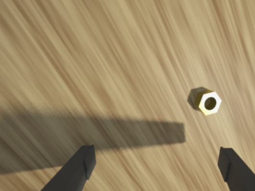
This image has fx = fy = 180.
Q: How much distance separates the camera from the spot at pixel (213, 179), in mm? Tell me briefly.
A: 151 millimeters from the camera.
Q: From where the camera sits, does the spot at pixel (68, 72) lie nearer than the spot at pixel (179, 156)? (Y/N)
A: Y
Q: Find the distance between the spot at pixel (235, 112) and the camera. Give it in mm. Tell me briefly.
A: Approximately 138 millimeters.
Q: How far into the scene is the nut at (212, 104), counting from the camera, in mm? Tell me briefly.
A: 130 millimeters from the camera.
Q: Could you estimate how far the spot at pixel (71, 93) is from the camera, in mm? Answer in a sentence.
A: That's 121 millimeters.
Q: What's the depth of the spot at pixel (58, 64) in this frame, in mm? Answer in a sentence.
A: It's roughly 116 millimeters from the lens.
Q: Find the depth of the spot at pixel (191, 111). Give it in mm. Tell me briefly.
A: Approximately 133 millimeters.
